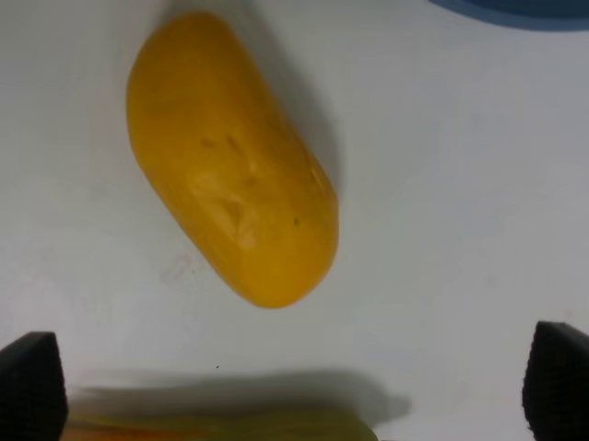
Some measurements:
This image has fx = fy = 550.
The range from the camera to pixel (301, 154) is 19.6 centimeters.
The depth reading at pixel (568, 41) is 24.4 centimeters.
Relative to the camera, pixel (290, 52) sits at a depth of 22.6 centimeters.
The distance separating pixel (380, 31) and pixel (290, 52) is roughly 3.8 centimeters.
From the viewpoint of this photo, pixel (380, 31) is 22.9 centimeters away.
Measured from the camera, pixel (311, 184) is 19.5 centimeters away.
